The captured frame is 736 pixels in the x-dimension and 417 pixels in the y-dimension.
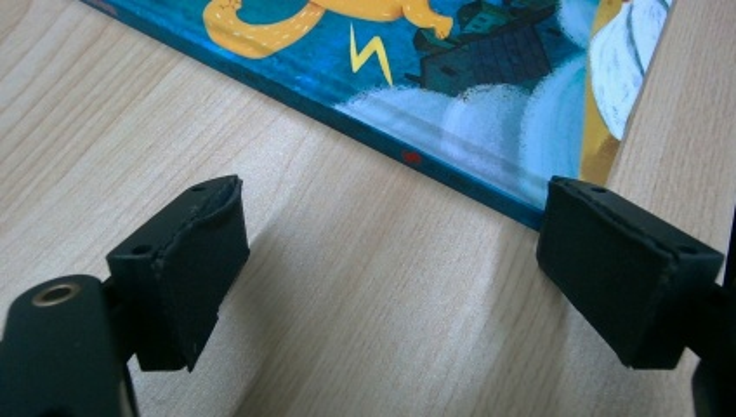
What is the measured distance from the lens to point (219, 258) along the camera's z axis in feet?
0.252

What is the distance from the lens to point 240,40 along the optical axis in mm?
125

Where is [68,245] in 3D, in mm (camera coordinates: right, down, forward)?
(-81, 10, 101)

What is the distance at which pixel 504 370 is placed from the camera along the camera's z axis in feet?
0.293

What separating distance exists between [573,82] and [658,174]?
0.038 meters

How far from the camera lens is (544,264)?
0.095m

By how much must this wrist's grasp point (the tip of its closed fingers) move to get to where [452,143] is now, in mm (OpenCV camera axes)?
(20, -14, 2)

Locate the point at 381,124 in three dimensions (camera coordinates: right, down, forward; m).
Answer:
(0.004, -0.025, 0.112)

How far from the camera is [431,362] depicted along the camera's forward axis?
0.295 ft

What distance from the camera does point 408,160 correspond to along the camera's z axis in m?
0.111

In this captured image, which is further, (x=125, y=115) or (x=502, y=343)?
(x=125, y=115)

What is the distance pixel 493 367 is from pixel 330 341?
4.0 centimetres

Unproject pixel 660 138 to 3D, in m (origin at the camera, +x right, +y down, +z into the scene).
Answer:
(0.092, -0.022, 0.118)

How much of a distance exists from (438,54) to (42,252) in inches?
5.06

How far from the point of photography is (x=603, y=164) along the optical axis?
0.363ft

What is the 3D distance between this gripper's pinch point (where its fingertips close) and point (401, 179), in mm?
7

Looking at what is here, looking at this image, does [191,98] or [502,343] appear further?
[191,98]

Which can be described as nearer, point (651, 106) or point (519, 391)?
point (519, 391)

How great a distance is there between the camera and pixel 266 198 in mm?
107

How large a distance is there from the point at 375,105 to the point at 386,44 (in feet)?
0.083

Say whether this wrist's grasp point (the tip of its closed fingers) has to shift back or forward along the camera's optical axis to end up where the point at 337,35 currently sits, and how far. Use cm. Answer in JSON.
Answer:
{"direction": "forward", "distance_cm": 1.8}

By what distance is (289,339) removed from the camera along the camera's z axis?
0.092 m

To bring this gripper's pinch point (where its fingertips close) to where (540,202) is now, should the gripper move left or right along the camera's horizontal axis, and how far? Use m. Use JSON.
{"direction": "right", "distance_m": 0.043}

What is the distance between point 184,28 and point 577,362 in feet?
0.506

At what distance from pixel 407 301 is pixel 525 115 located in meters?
0.067
